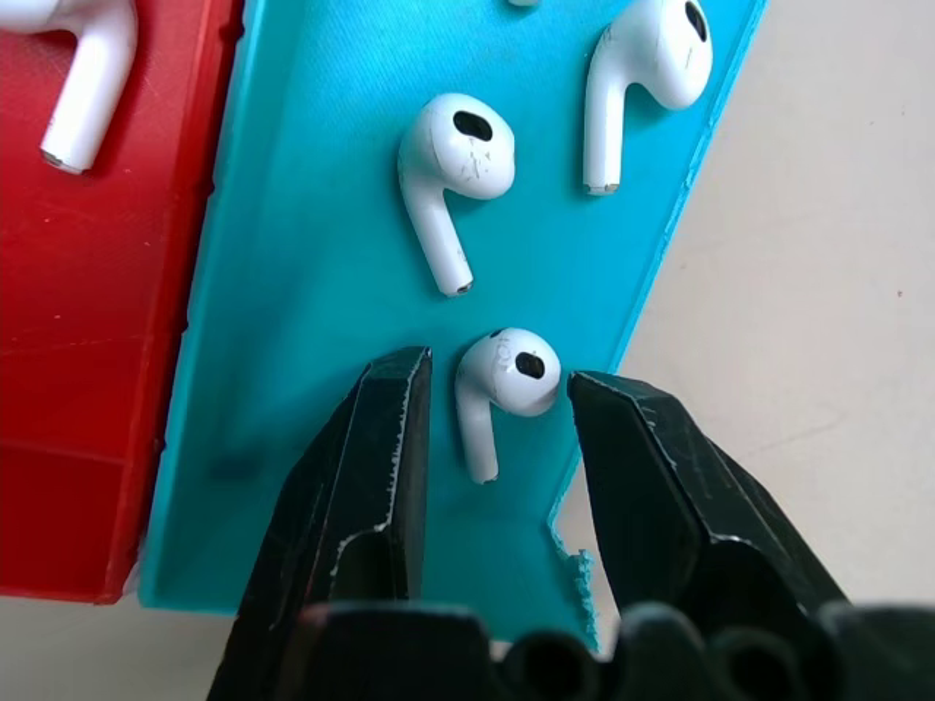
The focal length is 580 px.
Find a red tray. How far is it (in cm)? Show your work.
Position in the image: (98, 244)
Opposite edges: (121, 98), (121, 595)
Size in the image = 595 - 98 = 497 px
Real size ≈ 6.9 cm
Distance from the camera = focal length · real size / size in the image = 580 · 6.9 / 497 = 8.1 cm
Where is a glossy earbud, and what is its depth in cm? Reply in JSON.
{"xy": [512, 371], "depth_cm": 9.5}
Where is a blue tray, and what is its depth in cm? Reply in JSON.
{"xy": [313, 278], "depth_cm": 9.4}
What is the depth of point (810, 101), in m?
0.10
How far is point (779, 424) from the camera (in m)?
0.13
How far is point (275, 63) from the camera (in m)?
0.08
